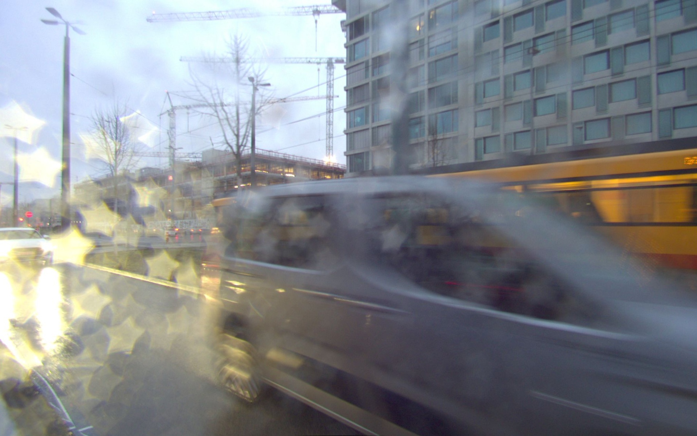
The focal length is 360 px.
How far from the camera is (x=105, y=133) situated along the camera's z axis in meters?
16.3

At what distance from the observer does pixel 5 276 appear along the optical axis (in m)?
14.0

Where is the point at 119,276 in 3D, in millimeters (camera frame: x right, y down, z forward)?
(-6634, 1715, 10734)

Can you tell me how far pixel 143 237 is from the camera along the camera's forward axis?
181 feet

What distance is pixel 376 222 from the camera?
1989mm

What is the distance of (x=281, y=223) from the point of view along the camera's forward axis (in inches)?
107

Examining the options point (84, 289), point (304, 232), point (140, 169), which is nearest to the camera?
point (304, 232)

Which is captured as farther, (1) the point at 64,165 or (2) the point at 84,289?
(1) the point at 64,165

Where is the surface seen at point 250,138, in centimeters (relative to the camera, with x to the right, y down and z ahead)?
(-246, -202, 960)

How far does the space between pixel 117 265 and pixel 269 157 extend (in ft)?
225

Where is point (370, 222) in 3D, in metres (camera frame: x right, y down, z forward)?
(0.14, 0.03, 1.88)

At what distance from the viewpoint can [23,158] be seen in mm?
40872

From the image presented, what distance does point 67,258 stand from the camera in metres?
16.2

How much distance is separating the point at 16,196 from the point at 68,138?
30296 mm

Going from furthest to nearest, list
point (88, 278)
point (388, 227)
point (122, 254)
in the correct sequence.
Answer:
point (122, 254), point (88, 278), point (388, 227)

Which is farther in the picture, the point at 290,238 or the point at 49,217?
the point at 49,217

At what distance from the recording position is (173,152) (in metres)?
51.9

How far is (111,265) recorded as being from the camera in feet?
41.3

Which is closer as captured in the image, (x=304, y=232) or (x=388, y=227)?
(x=388, y=227)

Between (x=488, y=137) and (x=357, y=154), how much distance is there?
61.9 ft

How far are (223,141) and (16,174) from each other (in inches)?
1818

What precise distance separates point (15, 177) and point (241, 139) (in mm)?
46175

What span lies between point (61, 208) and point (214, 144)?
1581 cm
